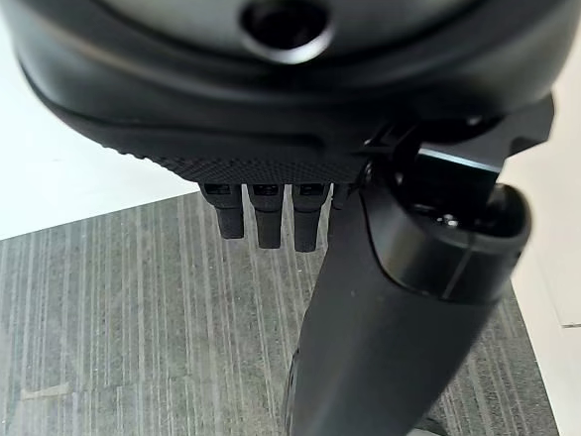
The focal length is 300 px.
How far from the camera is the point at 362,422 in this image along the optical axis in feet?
0.241

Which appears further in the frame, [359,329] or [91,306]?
[91,306]

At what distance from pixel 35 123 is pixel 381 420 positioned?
0.599 meters

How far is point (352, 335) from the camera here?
6.3cm

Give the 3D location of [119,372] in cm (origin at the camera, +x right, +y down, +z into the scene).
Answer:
(-36.6, 32.9, 62.5)

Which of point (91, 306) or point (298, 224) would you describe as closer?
point (298, 224)

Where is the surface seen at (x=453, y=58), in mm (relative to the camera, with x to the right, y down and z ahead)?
(24, -23, 45)

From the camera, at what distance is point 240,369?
582 millimetres

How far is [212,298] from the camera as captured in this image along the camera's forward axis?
0.631 metres

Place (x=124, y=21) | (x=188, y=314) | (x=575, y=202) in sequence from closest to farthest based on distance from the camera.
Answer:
(x=124, y=21), (x=575, y=202), (x=188, y=314)

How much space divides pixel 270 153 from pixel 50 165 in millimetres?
671

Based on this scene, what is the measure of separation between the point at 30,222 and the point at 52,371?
0.352m

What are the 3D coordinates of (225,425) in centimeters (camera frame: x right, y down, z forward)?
(-12.6, 40.2, 55.9)

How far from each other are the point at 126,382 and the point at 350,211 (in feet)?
2.447

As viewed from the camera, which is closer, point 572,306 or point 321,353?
point 321,353

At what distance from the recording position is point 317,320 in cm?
7.4

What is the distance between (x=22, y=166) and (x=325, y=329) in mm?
698

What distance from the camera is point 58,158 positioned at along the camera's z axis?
0.546 metres

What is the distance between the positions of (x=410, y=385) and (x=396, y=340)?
14 millimetres

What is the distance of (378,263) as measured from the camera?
56 millimetres

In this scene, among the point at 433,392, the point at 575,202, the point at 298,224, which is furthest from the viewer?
the point at 575,202

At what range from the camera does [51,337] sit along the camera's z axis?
2.211ft

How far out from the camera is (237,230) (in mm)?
164
